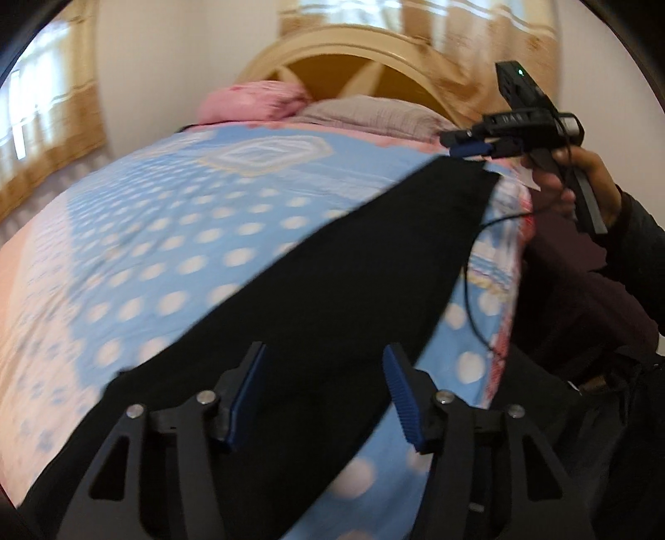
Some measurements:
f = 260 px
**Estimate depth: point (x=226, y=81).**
Relative to the camera, point (x=226, y=81) sits at a depth of 1.386 m.

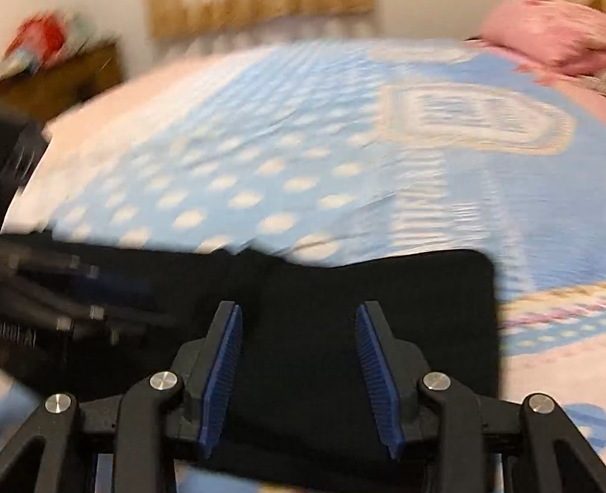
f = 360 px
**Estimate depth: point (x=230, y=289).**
Relative to the camera, point (x=230, y=289) sits at a depth of 0.245 m.

